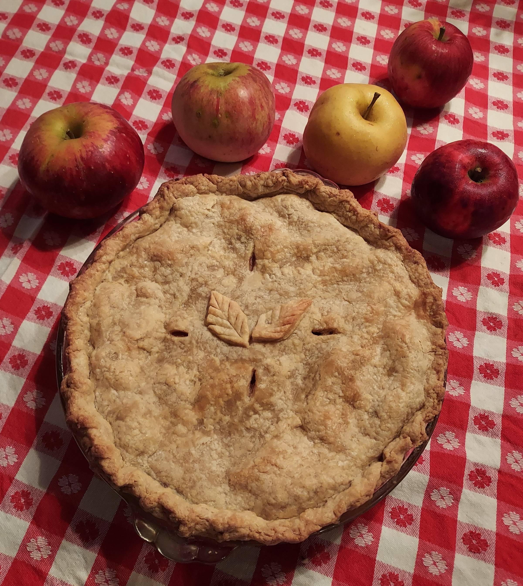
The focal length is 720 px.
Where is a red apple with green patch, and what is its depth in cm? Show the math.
Position in the image: (80, 159)
Opposite edges: (18, 171), (142, 148)
Span in pixels = √((142 - 18)² + (171 - 148)²) = 126 px
Physical span ≈ 8.9 cm
Distance from the camera = focal length · physical span / span in pixels = 720 · 8.9 / 126 = 50.9 cm
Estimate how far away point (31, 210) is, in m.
0.544
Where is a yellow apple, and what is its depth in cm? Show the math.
Position in the image: (355, 133)
Opposite edges: (313, 167), (394, 99)
Span in pixels = √((394 - 313)² + (167 - 99)²) = 106 px
Physical span ≈ 7.7 cm
Distance from the camera = focal length · physical span / span in pixels = 720 · 7.7 / 106 = 52.3 cm
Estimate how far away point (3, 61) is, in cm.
60.8
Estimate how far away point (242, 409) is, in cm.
42.3
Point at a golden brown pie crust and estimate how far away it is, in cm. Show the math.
Position in the image: (301, 379)
Opposite edges: (67, 414), (439, 297)
Span in pixels = √((439 - 67)² + (414 - 297)²) = 390 px
Physical span ≈ 23.4 cm
Distance from the camera = focal length · physical span / span in pixels = 720 · 23.4 / 390 = 43.2 cm
